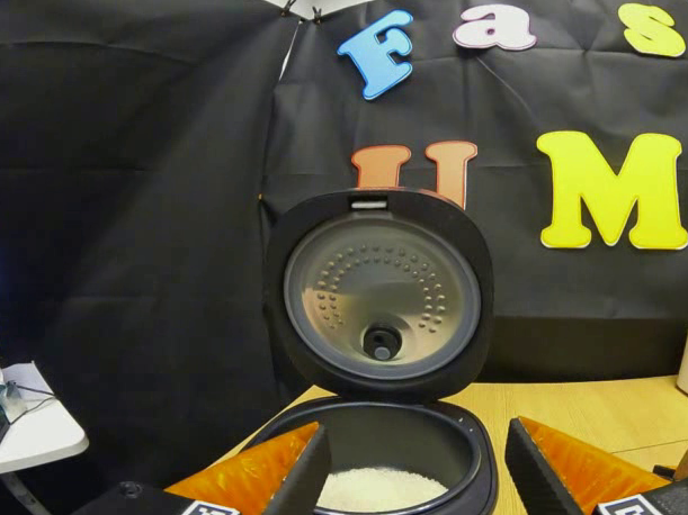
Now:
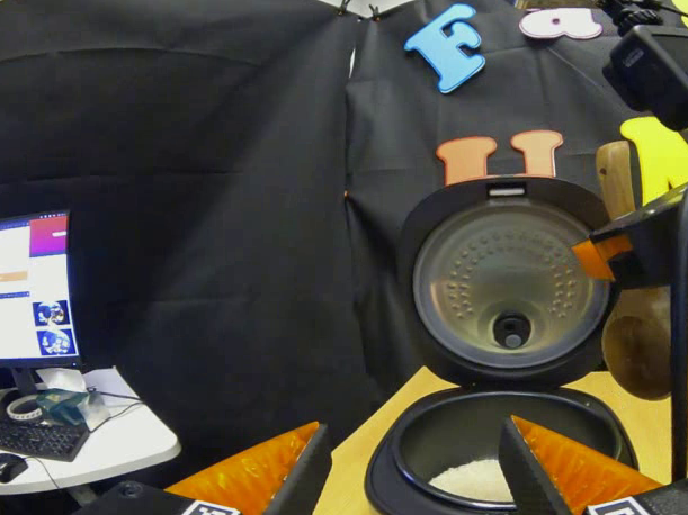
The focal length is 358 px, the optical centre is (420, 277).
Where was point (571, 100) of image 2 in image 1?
[491, 112]
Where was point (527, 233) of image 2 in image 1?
[392, 246]
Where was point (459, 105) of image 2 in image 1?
[380, 112]
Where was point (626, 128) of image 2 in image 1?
[542, 142]
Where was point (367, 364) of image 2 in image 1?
[275, 369]
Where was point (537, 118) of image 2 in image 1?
[455, 128]
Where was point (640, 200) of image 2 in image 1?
[550, 214]
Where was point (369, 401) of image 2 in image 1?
[277, 406]
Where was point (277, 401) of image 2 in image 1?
[186, 404]
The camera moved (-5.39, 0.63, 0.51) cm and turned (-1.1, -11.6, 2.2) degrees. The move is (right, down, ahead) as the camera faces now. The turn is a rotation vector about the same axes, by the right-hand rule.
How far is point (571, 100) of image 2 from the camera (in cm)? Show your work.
In image 1: (491, 112)
Lens distortion: too large to triangulate
Estimated depth ~ 65.8 cm
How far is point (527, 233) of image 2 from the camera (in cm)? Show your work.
In image 1: (392, 246)
Lens distortion: too large to triangulate
Estimated depth ~ 29.2 cm
